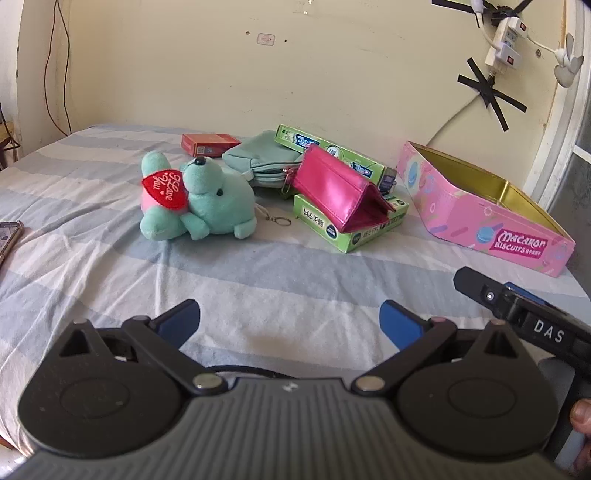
1. Between the green box near (340, 240) and the cream wall near (332, 74), what's the distance (meters)? No need to be exact.
0.40
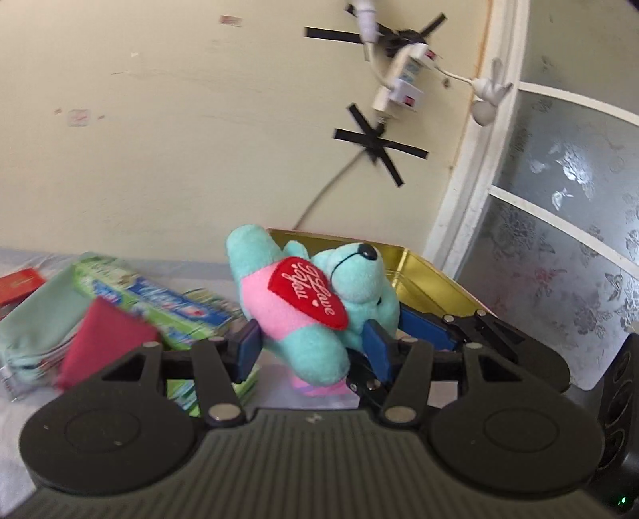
2. Between the open biscuit tin near (423, 280) and the spot at pixel (511, 141), what's the distance (meters)? No need to be exact.
0.39
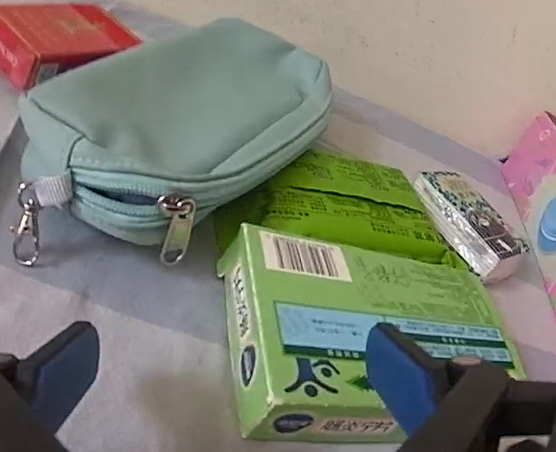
3. Between the spot at pixel (37, 109) and the red box near (52, 38), what's the distance (meters)? No need to be exact.
0.09
